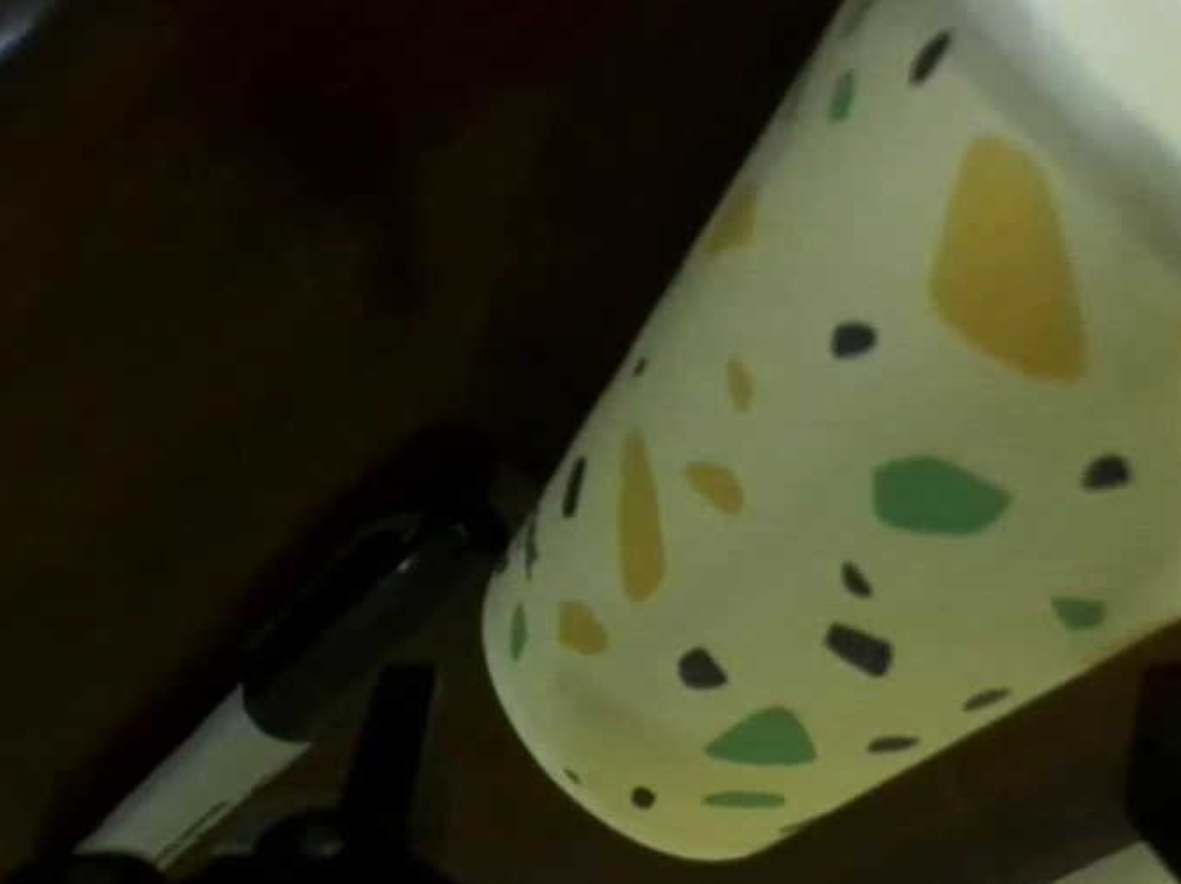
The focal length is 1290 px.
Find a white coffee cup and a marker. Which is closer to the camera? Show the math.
White coffee cup: at (913, 390), depth ≈ 11.9 cm
Marker: at (351, 623), depth ≈ 20.5 cm
Comparison: 11.9 < 20.5
Closer to the camera: white coffee cup
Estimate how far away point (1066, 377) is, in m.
0.111
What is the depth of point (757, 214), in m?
0.133
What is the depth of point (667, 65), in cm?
16.8
